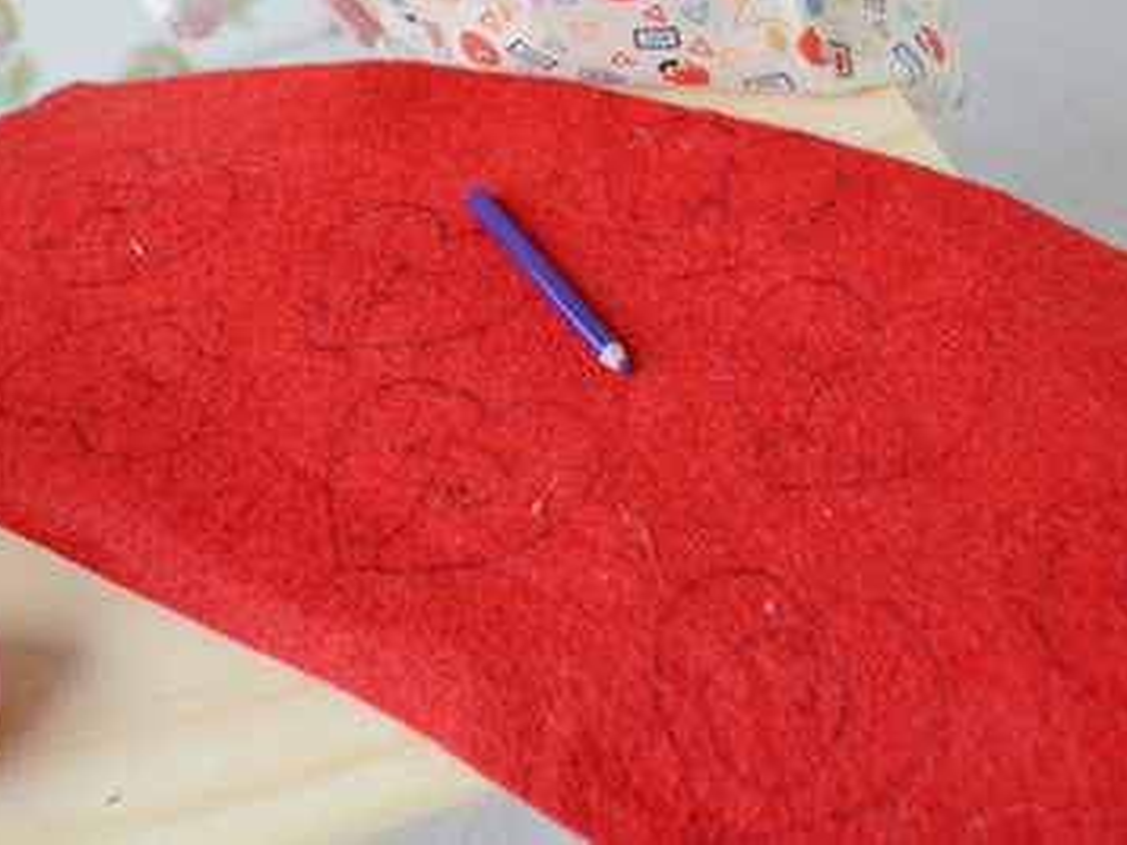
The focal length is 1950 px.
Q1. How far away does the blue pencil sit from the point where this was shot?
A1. Roughly 18.8 inches from the viewpoint.

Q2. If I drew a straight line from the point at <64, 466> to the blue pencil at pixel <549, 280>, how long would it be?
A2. Estimated: 5.0 inches.

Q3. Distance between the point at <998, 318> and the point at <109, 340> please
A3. Close to 8.6 inches.

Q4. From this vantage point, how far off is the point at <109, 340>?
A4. Its depth is about 19.6 inches.

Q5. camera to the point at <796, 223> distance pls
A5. Approximately 18.9 inches.

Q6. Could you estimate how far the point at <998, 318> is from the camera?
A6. About 17.8 inches.

